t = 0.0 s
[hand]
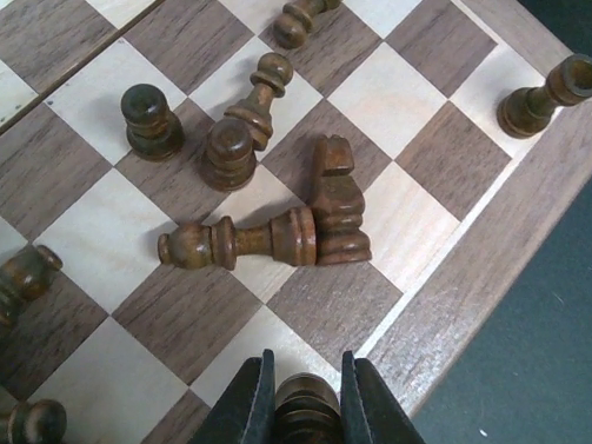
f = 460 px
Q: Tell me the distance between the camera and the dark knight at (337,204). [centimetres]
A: 12.6
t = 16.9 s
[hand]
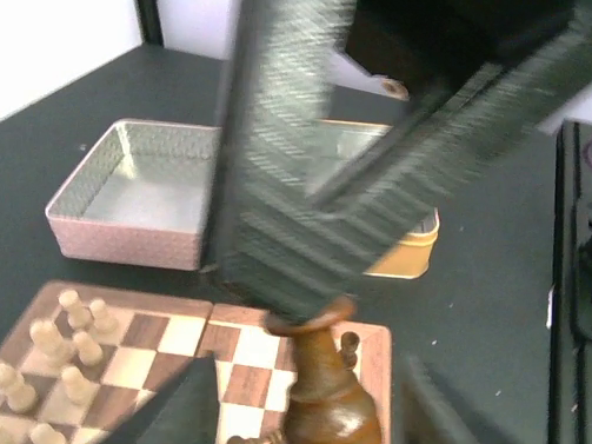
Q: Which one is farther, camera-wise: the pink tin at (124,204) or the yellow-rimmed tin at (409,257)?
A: pink tin
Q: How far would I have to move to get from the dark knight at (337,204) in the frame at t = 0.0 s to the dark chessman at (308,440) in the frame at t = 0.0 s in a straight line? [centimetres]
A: 7.1
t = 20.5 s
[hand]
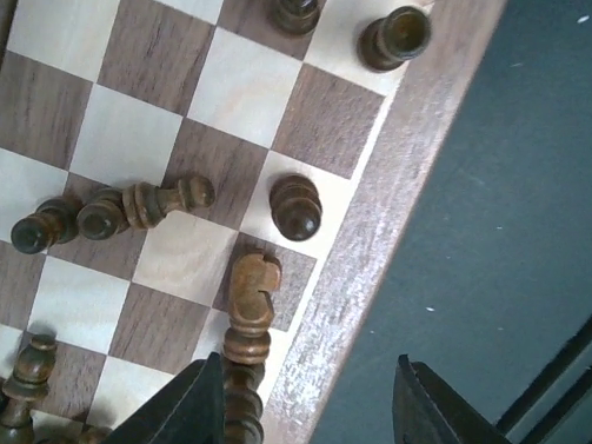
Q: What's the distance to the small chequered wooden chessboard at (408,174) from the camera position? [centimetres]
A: 16.2
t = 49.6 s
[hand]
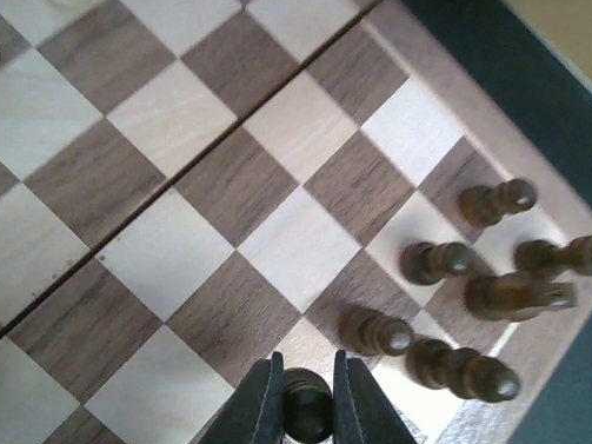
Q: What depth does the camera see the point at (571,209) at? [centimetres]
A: 18.1
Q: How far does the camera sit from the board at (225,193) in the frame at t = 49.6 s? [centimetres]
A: 14.8
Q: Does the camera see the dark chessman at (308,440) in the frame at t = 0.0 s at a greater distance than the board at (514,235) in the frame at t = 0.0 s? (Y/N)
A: N
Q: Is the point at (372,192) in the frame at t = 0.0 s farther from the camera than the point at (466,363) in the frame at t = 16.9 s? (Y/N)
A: N
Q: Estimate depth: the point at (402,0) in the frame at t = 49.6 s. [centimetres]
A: 20.7
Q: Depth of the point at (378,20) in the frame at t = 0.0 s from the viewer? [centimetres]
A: 15.7
